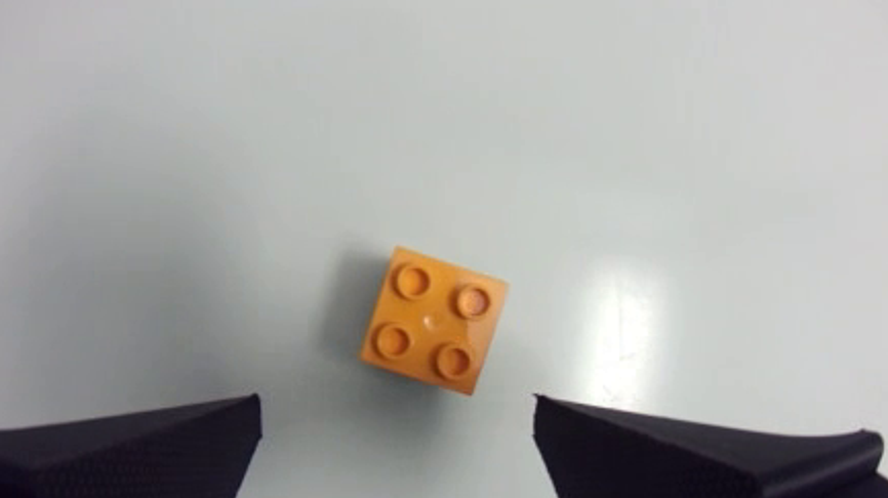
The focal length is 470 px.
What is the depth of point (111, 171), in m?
0.164
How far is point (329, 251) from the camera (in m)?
0.160
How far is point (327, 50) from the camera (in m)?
0.163
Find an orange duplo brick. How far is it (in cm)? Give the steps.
Position in the image: (429, 335)
Edges: (378, 303), (491, 340)
Apparent size = sqrt((491 - 378)^2 + (340 - 303)^2) = 119 px
Real size ≈ 3.1 cm
Distance = focal length * real size / apparent size = 470 * 3.1 / 119 = 12.2 cm
